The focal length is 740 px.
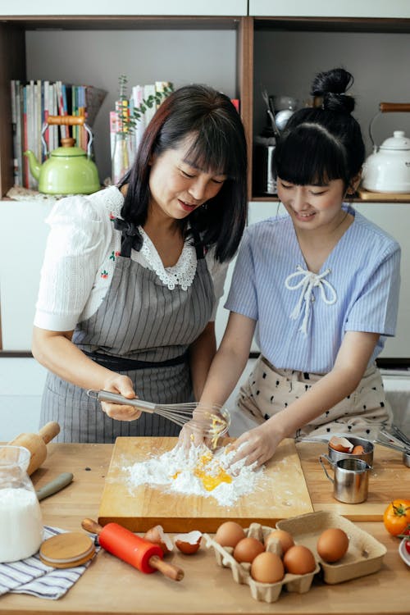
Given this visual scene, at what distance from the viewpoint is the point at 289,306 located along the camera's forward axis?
1.89m

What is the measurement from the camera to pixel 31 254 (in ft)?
9.96

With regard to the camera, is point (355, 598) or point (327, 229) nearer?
point (355, 598)

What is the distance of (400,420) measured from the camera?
2.26 metres

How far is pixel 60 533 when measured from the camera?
1.24 meters

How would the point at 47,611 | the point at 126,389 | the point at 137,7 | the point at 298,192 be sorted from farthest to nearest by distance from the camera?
the point at 137,7 > the point at 298,192 > the point at 126,389 > the point at 47,611

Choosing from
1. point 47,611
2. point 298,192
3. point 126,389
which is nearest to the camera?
point 47,611

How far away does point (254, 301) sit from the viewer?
193cm

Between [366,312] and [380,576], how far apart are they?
745 millimetres

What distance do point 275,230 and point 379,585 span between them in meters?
1.04

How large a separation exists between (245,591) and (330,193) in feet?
3.12

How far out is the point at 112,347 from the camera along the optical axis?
176 centimetres

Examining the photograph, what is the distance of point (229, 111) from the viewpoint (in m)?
1.59

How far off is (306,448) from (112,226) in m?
0.65

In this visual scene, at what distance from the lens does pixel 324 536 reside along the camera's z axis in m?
1.14

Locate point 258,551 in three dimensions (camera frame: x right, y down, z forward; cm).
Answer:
(8, 37, 111)

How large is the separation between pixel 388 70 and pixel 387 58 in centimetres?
5

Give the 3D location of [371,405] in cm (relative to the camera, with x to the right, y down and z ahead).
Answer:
(43, 25, 191)

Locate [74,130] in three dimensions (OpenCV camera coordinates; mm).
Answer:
(-543, -734, 3068)

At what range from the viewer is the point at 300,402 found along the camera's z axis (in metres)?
1.68

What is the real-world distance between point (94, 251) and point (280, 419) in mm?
551

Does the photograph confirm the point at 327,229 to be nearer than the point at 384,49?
Yes
